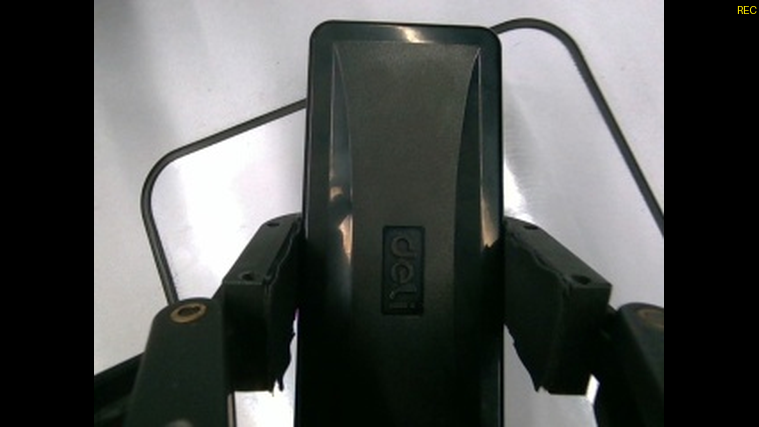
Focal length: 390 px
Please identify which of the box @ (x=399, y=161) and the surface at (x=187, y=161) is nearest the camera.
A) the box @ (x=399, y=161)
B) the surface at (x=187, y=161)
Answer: A)
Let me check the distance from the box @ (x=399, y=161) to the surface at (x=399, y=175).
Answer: 0.3 centimetres.
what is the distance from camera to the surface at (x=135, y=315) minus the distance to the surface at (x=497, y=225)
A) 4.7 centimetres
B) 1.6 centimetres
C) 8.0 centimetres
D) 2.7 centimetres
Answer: A)
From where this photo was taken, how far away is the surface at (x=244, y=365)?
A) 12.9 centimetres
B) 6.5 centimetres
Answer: B)
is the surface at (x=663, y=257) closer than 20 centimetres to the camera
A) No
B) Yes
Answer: B)
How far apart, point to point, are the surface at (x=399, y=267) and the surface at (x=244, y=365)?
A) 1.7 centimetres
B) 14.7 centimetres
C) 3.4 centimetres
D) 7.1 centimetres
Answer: C)
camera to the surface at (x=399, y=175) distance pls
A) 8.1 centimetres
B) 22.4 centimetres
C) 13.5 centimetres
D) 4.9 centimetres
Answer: A)
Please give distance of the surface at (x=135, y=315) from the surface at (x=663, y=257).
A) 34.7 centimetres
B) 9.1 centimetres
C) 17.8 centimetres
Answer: C)
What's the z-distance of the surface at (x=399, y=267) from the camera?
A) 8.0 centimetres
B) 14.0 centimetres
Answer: A)
